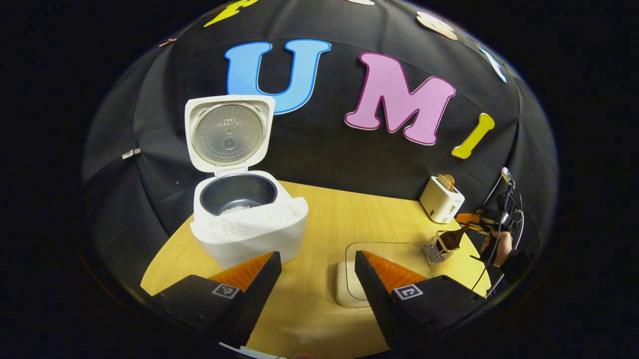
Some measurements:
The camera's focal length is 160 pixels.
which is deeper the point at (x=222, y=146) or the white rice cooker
The point at (x=222, y=146).
